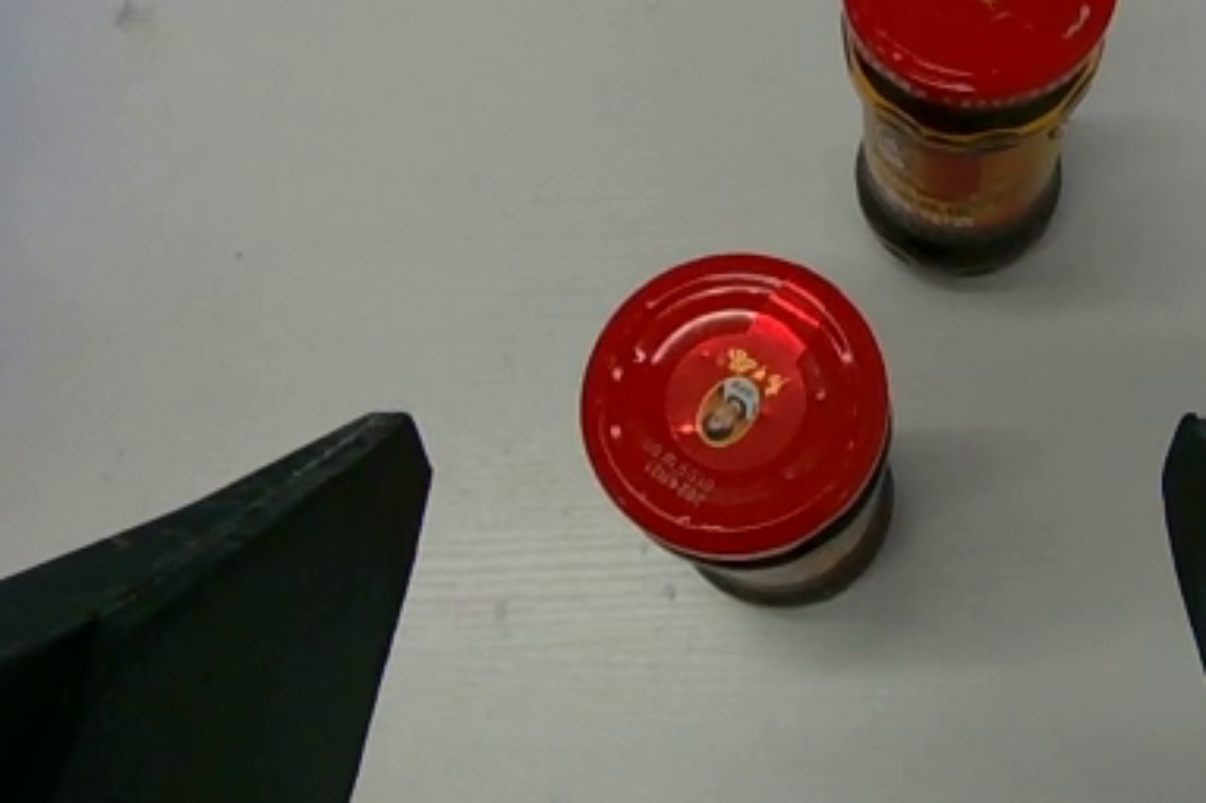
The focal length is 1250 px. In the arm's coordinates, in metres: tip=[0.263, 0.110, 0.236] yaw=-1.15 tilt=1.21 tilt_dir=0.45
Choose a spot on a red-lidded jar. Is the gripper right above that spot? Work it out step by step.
Red-lidded jar: pixel (738, 423)
Going straight down, the gripper lands at: (864, 615)
Offset right in the image ≈ -0.020 m
Offset up in the image ≈ 0.028 m
Image right, in the arm's axes = (cos(yaw), sin(yaw)) = (cos(-1.15), sin(-1.15)) = (0.408, -0.913)
Image up, in the arm's axes = (-sin(yaw), cos(yaw)) = (0.913, 0.408)
Move = offset right * image right + offset up * image up = -0.020 * (0.408, -0.913) + 0.028 * (0.913, 0.408) = (0.017, 0.030) m
Goal = tip + move = (0.263, 0.110) + (0.017, 0.030) = (0.280, 0.140) m
Length of the move = sqrt(0.017^2 + 0.030^2) = 0.034 m
Lined up (within 0.02 m)? 0.034 >= 0.02, so no
